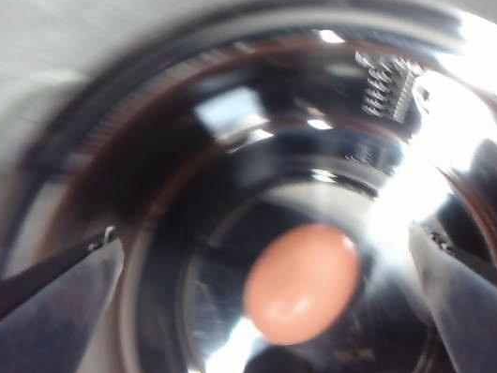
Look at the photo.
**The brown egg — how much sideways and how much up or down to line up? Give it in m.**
right 0.014 m; down 0.041 m

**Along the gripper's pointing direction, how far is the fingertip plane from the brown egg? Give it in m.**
about 0.033 m

